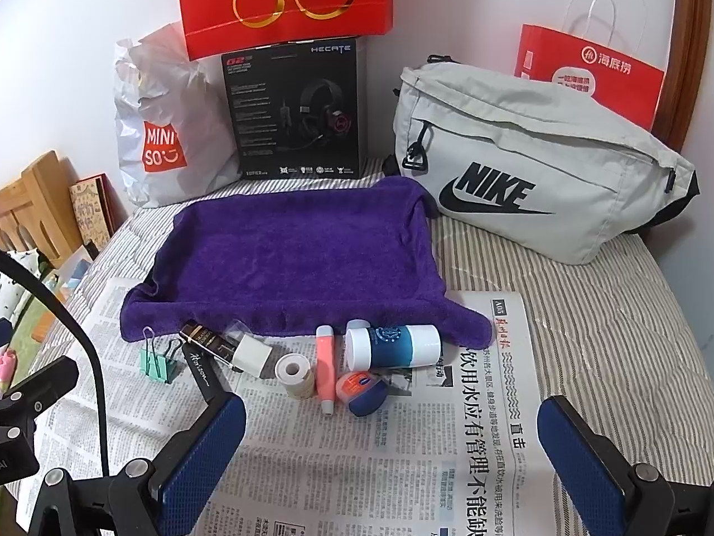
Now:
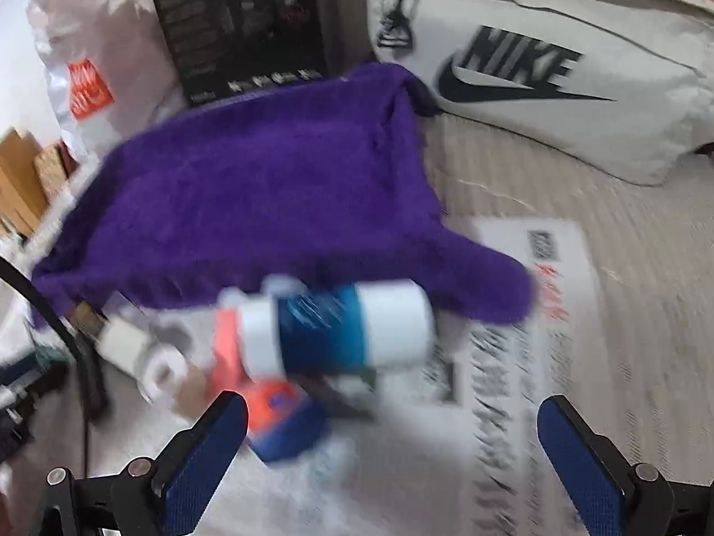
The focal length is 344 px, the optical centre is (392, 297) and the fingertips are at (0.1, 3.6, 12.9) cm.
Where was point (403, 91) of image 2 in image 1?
[420, 203]
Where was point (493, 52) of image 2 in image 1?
[480, 181]
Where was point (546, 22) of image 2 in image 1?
[515, 161]
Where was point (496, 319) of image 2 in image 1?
[473, 347]
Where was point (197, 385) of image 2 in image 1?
[310, 375]
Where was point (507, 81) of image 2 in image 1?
[486, 200]
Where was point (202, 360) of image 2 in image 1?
[312, 362]
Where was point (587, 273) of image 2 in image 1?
[526, 323]
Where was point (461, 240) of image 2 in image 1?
[456, 305]
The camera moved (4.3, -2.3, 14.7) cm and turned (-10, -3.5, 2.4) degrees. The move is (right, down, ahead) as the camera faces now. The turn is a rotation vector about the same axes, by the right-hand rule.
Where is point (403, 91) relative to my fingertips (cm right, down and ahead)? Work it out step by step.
Match in image 1: (420, 203)
Lens distortion: too large to triangulate
Depth by eye: about 24.1 cm
Right of the camera: about 0.9 cm
Down from the camera: about -16.5 cm
Offset = (right, down, depth) - fingertips = (0.9, -16.5, 24.1) - (0.1, 3.6, 12.9) = (0.8, -20.1, 11.2) cm
Between the fingers? no
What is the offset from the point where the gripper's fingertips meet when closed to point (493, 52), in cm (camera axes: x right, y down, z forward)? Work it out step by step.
Match in image 1: (480, 181)
Lens distortion: too large to triangulate
Depth by eye: about 20.6 cm
Right of the camera: about 7.7 cm
Down from the camera: about -18.7 cm
Offset = (right, down, depth) - fingertips = (7.7, -18.7, 20.6) - (0.1, 3.6, 12.9) = (7.6, -22.3, 7.7) cm
Between the fingers? no
